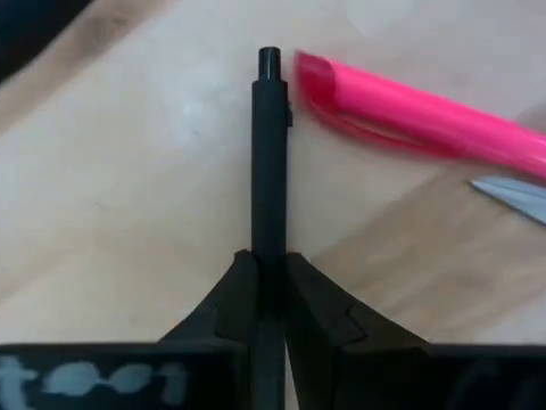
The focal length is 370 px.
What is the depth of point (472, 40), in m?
0.100
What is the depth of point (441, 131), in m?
0.096
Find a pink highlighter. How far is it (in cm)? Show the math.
Pixel: (365, 104)
Edges: (438, 155), (456, 103)
Apparent size = sqrt((456 - 438)**2 + (155 - 103)**2) = 55 px
Real size ~ 1.4 cm
Distance = focal length * real size / apparent size = 370 * 1.4 / 55 = 9.4 cm
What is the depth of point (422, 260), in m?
0.105
